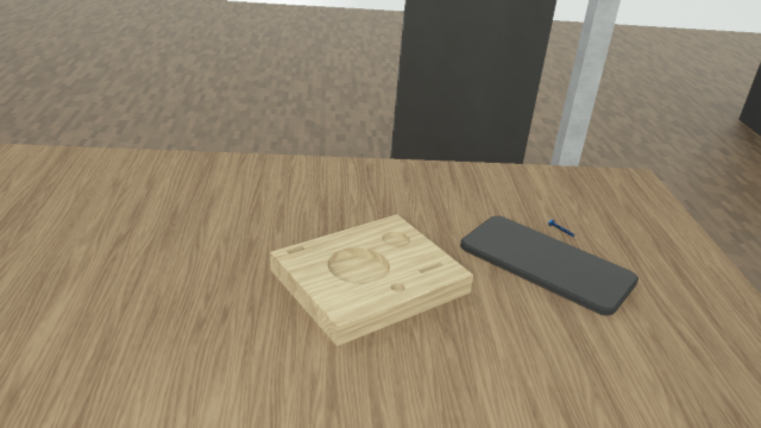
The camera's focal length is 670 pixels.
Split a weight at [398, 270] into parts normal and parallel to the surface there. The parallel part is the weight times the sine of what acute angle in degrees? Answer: 0
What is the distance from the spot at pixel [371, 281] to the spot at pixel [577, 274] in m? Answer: 0.19
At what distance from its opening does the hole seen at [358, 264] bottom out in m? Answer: 0.01
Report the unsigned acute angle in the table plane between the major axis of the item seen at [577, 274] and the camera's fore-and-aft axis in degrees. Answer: 55
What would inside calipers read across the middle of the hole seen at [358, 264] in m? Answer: 0.05
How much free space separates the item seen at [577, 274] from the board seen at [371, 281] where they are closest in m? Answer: 0.04
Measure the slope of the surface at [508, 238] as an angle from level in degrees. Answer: 0
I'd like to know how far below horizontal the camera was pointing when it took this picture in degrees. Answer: 31
